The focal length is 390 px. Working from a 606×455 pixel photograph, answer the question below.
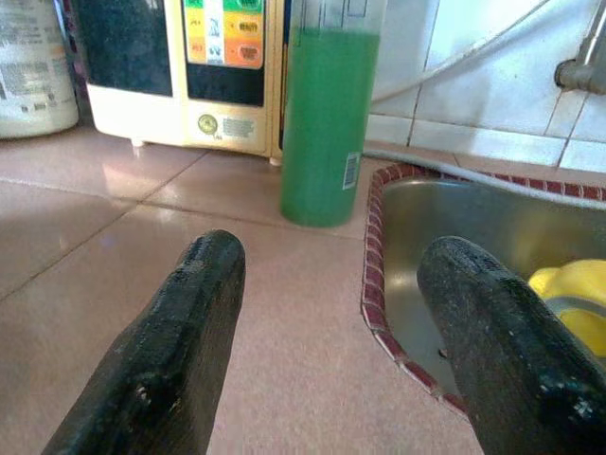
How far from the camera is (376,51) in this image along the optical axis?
24.3cm

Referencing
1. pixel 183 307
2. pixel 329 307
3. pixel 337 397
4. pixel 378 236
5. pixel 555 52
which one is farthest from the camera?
pixel 555 52

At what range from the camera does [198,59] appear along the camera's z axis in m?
0.319

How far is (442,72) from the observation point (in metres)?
0.453

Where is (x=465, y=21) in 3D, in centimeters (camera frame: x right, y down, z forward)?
(17.8, -22.8, 42.6)

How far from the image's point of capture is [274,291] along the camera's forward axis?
0.219 metres

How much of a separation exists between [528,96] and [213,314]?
50.1 cm

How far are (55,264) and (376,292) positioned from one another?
0.622 feet

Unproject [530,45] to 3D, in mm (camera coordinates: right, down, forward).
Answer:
(251, -201, 427)

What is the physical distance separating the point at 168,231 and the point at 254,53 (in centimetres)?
16.0

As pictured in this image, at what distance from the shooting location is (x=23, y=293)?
0.201m

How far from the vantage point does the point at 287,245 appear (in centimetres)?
26.2

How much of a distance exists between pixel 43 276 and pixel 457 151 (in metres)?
0.459

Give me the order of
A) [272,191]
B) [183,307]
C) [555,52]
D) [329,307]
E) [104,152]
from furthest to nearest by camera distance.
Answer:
1. [555,52]
2. [104,152]
3. [272,191]
4. [329,307]
5. [183,307]

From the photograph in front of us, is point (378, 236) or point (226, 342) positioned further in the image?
point (378, 236)

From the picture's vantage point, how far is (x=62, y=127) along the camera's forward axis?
41.7 cm

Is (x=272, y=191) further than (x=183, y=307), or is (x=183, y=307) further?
(x=272, y=191)

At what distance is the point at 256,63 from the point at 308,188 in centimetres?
12.1

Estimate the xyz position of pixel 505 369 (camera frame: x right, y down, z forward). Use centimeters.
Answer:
(3.4, 2.4, 6.5)

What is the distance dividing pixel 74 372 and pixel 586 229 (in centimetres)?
48.3

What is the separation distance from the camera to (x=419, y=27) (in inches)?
17.15

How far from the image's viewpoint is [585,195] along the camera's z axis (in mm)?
417

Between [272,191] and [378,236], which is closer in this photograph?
[378,236]
